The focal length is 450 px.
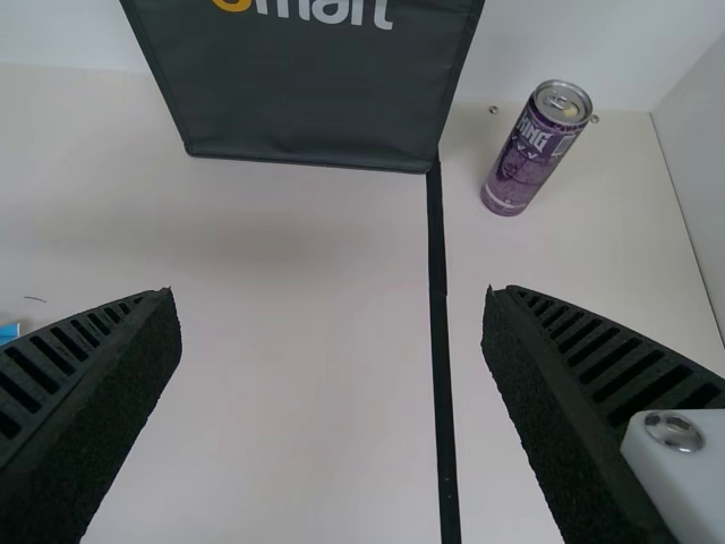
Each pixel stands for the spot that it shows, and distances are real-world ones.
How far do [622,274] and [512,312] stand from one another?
48.0cm

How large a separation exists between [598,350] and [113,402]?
91mm

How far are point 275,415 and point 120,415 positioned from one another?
1.134ft

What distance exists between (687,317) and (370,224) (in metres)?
0.363

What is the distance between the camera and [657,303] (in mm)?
489

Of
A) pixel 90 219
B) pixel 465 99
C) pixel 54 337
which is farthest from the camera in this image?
pixel 465 99

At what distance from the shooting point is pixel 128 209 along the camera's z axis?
1.614 feet

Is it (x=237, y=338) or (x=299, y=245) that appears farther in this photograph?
(x=299, y=245)

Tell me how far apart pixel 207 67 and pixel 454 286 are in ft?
1.084

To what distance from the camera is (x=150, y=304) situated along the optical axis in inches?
4.01

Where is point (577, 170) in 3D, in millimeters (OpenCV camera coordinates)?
(271, -128, 561)

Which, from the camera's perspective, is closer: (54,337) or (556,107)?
(54,337)

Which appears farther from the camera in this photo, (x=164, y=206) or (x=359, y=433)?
(x=164, y=206)

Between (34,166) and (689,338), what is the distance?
75.7 centimetres

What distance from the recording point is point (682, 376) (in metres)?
0.075

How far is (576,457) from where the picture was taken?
0.068m

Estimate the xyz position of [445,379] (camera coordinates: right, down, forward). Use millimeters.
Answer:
(81, 105, 436)

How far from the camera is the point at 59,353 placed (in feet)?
0.272

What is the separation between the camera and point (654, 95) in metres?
0.589

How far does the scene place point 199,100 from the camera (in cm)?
45.9

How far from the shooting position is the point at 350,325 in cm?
45.3

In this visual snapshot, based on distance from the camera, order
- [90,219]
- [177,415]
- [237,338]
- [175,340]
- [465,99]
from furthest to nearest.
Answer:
1. [465,99]
2. [90,219]
3. [237,338]
4. [177,415]
5. [175,340]

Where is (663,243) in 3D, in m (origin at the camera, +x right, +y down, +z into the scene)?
(0.356, -0.034, 0.523)
